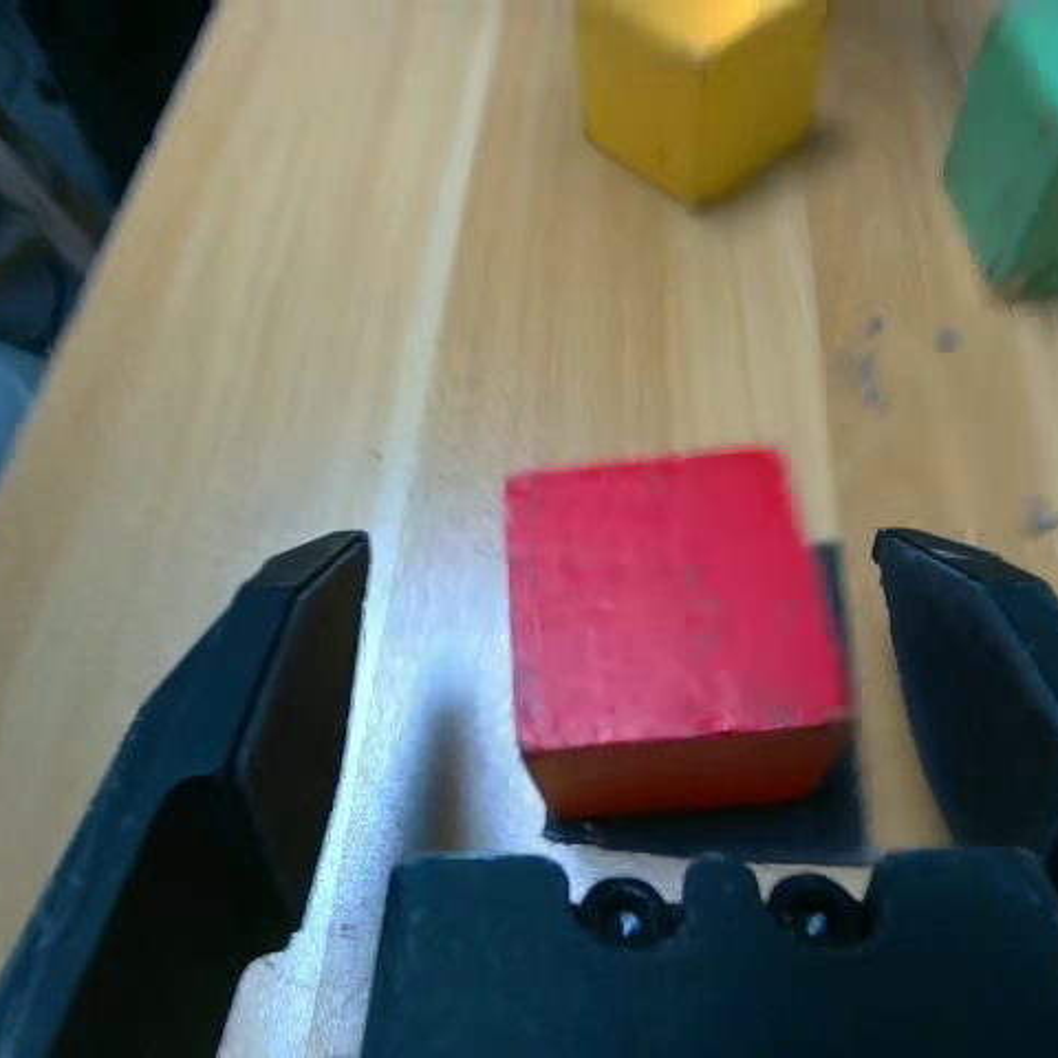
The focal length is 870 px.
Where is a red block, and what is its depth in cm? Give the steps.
Pixel: (679, 671)
Edges: (515, 648), (829, 619)
Apparent span = √((829 − 515)² + (648 − 619)²) = 315 px
Physical span ≈ 3.7 cm
Distance from the camera = focal length × physical span / apparent span = 870 × 3.7 / 315 = 10.2 cm
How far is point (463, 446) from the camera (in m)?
0.169
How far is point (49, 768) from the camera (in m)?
0.143
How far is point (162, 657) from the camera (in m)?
0.152
